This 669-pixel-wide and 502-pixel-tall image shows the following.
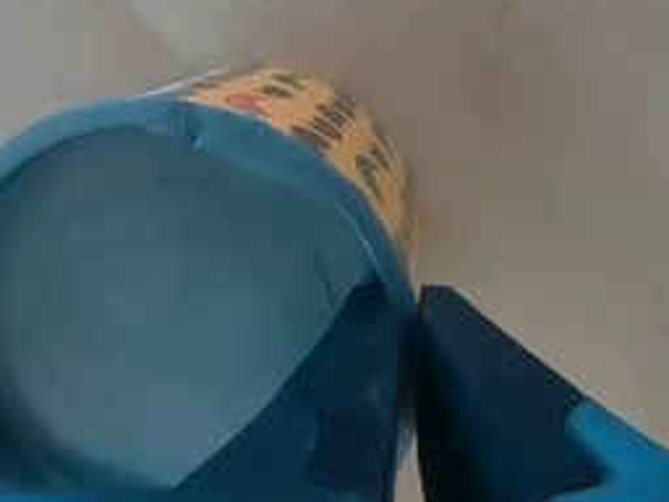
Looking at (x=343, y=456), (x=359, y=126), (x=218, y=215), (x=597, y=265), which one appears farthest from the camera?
(x=597, y=265)

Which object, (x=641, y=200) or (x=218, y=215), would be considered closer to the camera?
(x=218, y=215)

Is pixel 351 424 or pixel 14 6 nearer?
pixel 351 424

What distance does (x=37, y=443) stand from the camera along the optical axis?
0.120 meters

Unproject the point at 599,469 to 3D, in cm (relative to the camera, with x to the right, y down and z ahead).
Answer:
(1.9, 1.6, 6.3)

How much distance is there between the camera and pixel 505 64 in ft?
0.475

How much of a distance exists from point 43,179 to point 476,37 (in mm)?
77

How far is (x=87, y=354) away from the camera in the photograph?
11.7 centimetres

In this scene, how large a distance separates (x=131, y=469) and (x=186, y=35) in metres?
0.074

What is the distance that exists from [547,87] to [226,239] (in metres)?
0.067

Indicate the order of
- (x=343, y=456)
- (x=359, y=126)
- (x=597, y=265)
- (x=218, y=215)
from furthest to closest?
(x=597, y=265)
(x=359, y=126)
(x=218, y=215)
(x=343, y=456)

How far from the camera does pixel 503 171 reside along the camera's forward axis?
0.494ft

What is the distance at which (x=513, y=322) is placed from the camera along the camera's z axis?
159 millimetres

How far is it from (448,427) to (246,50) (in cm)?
8.8

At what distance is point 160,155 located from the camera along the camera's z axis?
108 mm

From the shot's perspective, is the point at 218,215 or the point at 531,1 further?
the point at 531,1

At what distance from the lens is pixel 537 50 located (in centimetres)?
14.4

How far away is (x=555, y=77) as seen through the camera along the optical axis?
14.5cm

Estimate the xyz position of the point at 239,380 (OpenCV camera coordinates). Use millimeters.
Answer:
(-13, 17, 118)

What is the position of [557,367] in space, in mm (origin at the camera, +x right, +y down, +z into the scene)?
(42, 21, 161)

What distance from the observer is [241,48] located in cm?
14.9

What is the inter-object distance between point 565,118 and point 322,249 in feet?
0.195

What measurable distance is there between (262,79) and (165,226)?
0.106ft
